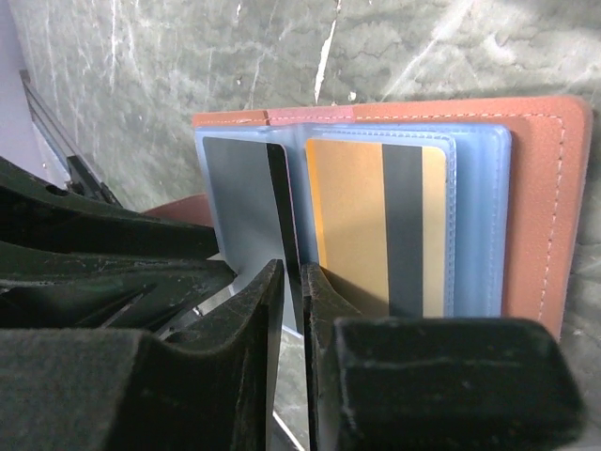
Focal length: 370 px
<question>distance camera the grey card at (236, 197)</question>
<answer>~16.4 cm</answer>
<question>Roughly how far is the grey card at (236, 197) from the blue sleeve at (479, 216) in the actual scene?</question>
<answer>~10.6 cm</answer>
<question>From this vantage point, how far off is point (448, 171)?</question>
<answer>~8.8 cm</answer>
